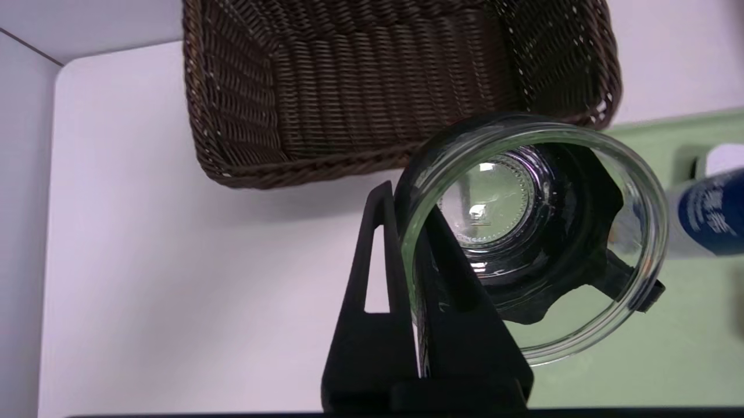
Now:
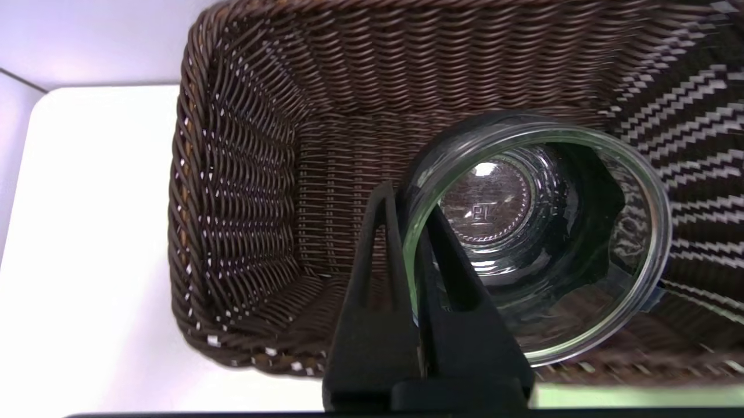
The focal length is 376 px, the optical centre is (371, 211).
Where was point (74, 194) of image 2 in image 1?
[98, 139]
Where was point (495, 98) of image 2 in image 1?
[416, 11]
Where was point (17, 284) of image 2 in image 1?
[64, 214]
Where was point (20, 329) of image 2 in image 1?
[72, 247]
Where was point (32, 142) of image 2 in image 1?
[58, 105]
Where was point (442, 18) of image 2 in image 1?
out of view
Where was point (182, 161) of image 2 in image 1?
[191, 62]
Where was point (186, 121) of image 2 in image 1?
[189, 35]
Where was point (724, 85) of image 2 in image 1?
out of view
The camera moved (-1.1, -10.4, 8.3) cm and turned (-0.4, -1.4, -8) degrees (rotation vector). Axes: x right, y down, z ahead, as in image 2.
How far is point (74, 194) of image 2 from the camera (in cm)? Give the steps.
In image 1: (98, 139)
Lens distortion: small
Corrected for the turn = (98, 139) rotated by (0.4, 1.4, 8) degrees = (124, 101)
Disparity in y = 101 - 194 = -93 px
Pixels from centre = 101 - 211 = -110 px
Depth = (focal length * move down - pixels from centre * move ahead) / disparity = (376 * (-10.4) - (-110) * 8.3) / (-93) = (-3910.4 - (-913)) / (-93) = -2997.4 / (-93) = 32.2 cm
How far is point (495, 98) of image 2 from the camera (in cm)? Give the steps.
In image 1: (416, 11)
Lens distortion: small
Corrected for the turn = (416, 11) rotated by (0.4, 1.4, 8) degrees = (453, 16)
Disparity in y = 16 - 98 = -82 px
Pixels from centre = 16 - 211 = -195 px
Depth = (focal length * move down - pixels from centre * move ahead) / disparity = (376 * (-10.4) - (-195) * 8.3) / (-82) = (-3910.4 - (-1618.5)) / (-82) = -2291.9 / (-82) = 28.0 cm
